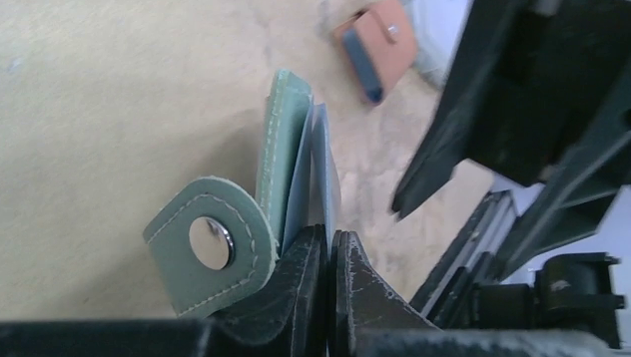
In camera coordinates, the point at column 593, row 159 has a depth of 16.3 cm.
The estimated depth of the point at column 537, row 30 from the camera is 18.6 cm.
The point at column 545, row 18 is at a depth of 18.4 cm.
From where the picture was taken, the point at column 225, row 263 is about 11.3 cm away.
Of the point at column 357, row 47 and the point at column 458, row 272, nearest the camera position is the point at column 357, row 47.
